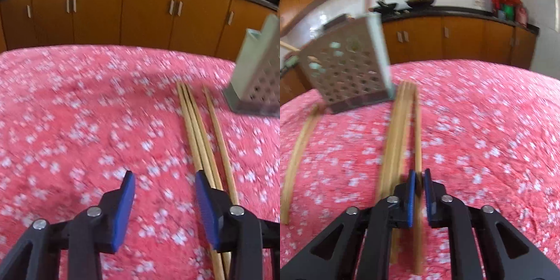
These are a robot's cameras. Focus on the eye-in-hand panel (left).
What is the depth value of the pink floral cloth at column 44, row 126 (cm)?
About 19.3 cm.
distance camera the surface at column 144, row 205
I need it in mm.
About 148 mm from the camera.
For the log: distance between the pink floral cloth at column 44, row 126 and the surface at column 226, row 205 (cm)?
Around 19.3 cm, point to point.
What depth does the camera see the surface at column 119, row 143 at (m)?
0.186 m, roughly.
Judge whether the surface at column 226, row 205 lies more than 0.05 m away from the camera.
yes
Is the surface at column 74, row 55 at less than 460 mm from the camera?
yes
